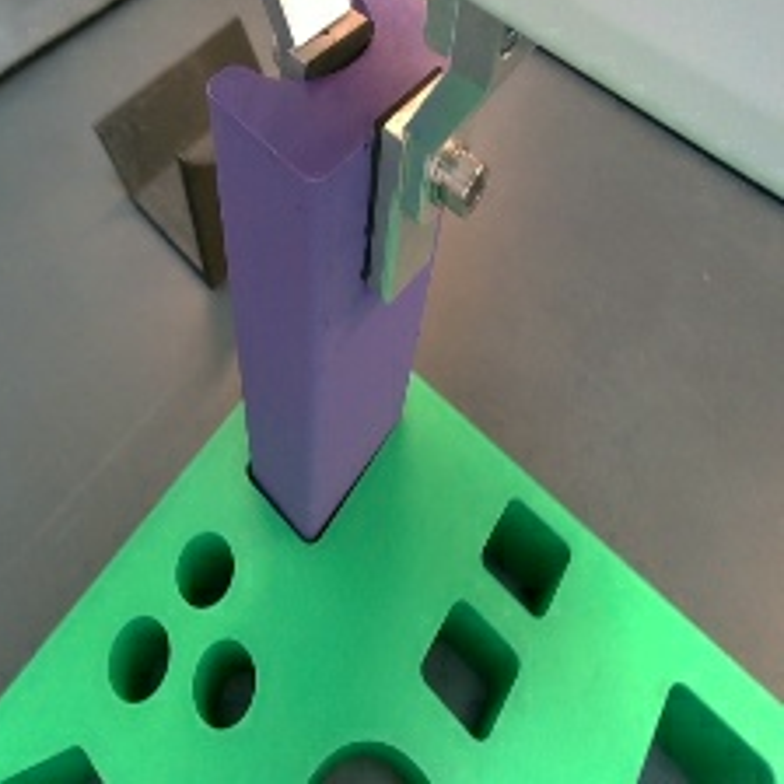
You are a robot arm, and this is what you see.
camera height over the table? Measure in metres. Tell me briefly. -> The lens's height over the table is 0.257 metres.
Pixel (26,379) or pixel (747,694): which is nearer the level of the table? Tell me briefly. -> The one that's lower is pixel (26,379).
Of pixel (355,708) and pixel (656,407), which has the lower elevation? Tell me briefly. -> Of pixel (355,708) and pixel (656,407), pixel (656,407) is lower.
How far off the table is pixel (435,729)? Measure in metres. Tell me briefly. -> Measured up from the table, pixel (435,729) is at 0.050 metres.
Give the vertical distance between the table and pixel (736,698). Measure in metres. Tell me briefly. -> Pixel (736,698) is 0.050 metres above the table.
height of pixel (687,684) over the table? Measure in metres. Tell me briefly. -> Pixel (687,684) is 0.050 metres above the table.
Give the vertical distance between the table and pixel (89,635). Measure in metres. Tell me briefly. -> Measured up from the table, pixel (89,635) is at 0.050 metres.
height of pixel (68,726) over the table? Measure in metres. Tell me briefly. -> Measured up from the table, pixel (68,726) is at 0.050 metres.
